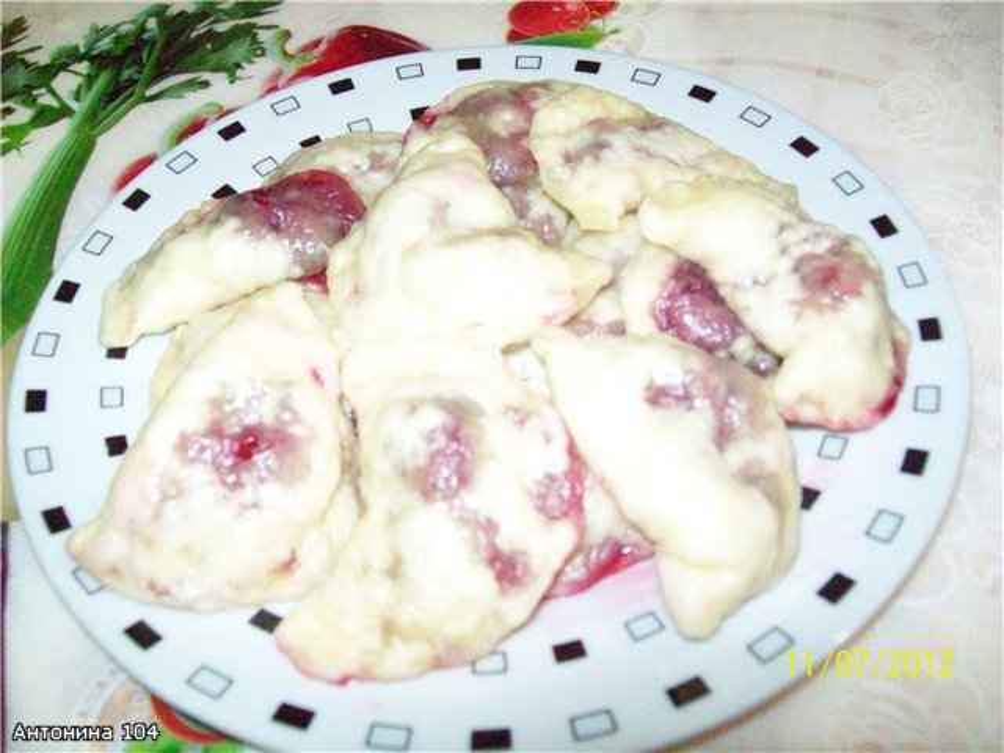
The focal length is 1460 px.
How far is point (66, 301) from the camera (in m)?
0.43
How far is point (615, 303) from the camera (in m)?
0.40
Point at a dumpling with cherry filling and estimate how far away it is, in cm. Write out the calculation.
Position in the image: (440, 516)
Endpoints: (380, 676), (496, 353)
Size in the image = √((496 − 380)² + (676 − 353)²) = 343 px
Real size ≈ 8.3 cm
Depth = focal length × real size ÷ size in the image = 1460 × 8.3 ÷ 343 = 35.3 cm
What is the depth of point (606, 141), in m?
0.41
